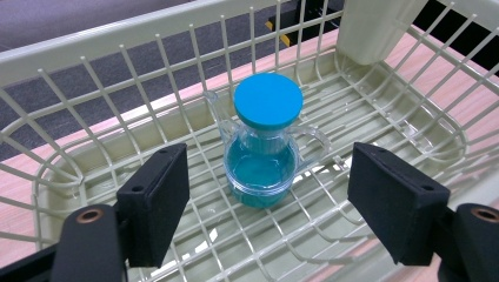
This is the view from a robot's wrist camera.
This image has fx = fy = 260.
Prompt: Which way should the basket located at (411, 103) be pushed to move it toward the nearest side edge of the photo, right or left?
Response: right

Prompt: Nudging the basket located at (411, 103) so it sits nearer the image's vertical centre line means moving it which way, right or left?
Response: left

